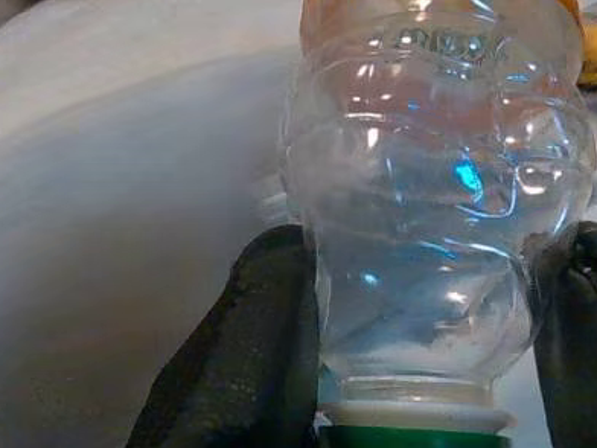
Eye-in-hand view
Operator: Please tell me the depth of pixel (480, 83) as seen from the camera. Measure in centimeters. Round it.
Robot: It's about 9 centimeters away.
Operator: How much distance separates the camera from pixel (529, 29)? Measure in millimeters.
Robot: About 93 millimeters from the camera.
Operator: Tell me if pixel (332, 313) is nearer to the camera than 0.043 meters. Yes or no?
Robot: no
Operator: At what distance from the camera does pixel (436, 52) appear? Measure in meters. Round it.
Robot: Pixel (436, 52) sits about 0.09 meters away.
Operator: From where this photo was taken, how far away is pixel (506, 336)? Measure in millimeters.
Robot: Close to 82 millimeters.
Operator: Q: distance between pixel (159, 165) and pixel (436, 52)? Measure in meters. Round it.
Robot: They're about 0.20 meters apart.
